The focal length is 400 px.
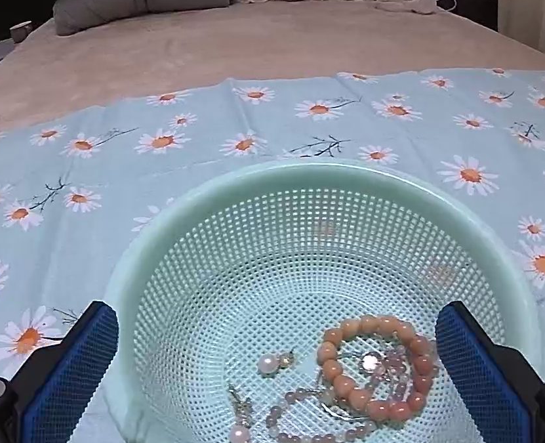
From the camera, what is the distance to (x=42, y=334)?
0.783 ft

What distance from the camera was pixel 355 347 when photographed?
0.23 meters

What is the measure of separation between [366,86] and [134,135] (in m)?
0.33

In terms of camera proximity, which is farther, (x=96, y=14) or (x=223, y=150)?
(x=96, y=14)

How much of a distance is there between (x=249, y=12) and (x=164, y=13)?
30.0 cm

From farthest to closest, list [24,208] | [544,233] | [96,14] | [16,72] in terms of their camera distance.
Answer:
[96,14] → [16,72] → [24,208] → [544,233]

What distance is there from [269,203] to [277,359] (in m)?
0.10

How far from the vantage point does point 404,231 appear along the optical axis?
9.51 inches

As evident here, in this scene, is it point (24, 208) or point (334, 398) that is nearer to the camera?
point (334, 398)

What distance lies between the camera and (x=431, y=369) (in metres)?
0.21

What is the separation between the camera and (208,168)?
0.39 meters

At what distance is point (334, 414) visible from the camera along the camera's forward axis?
201 mm

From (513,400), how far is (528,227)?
311 mm

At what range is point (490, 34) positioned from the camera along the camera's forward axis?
3.026 ft

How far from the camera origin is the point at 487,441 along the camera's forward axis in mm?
74

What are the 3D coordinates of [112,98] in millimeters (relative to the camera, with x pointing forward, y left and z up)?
(568, 247, 187)

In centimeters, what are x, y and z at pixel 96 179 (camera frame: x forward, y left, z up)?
(38.5, 18.0, 4.1)

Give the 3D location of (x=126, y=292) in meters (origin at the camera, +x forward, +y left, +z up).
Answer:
(0.181, 0.069, -0.034)

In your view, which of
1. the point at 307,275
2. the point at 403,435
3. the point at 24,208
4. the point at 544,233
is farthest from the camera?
the point at 24,208

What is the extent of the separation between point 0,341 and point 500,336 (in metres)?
0.31

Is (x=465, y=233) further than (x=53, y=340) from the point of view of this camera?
No

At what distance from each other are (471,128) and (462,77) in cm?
21.2

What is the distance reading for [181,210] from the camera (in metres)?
0.22
